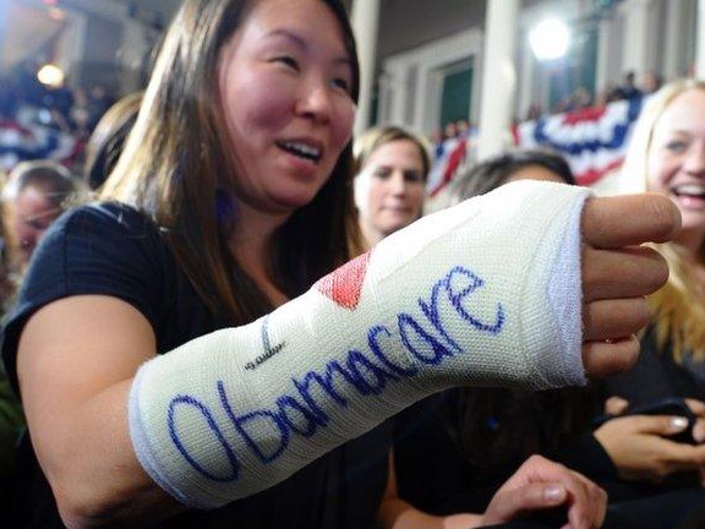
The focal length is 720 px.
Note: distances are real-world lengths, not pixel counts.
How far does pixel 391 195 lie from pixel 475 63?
9093mm

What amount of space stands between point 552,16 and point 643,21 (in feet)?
4.50

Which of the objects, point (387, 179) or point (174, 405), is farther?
point (387, 179)

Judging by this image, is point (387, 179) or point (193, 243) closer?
point (193, 243)

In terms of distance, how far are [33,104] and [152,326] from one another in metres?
7.58

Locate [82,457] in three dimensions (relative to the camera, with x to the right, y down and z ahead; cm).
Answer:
(-20, 14, 52)

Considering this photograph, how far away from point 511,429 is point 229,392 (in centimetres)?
51

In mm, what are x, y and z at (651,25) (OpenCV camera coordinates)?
(3556, -2844, 8537)

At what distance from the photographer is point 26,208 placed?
2.14 metres

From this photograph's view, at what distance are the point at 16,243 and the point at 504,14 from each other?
647 centimetres

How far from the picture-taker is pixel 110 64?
9615mm

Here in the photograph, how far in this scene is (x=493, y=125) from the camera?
7.19 meters

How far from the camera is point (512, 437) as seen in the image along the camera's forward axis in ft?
2.99

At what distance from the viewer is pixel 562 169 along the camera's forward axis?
56.0 inches

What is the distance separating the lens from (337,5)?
0.86 meters

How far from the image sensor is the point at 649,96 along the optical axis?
5995 millimetres

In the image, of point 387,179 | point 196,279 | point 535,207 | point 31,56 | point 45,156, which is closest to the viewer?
point 535,207

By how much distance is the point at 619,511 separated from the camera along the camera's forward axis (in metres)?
0.84

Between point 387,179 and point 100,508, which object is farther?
point 387,179

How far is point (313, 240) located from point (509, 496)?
0.41m

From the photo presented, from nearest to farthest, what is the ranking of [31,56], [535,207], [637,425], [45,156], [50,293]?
[535,207] < [50,293] < [637,425] < [45,156] < [31,56]

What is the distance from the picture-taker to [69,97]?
776cm

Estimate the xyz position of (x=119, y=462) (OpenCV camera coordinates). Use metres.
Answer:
(-0.17, 0.14, 0.51)
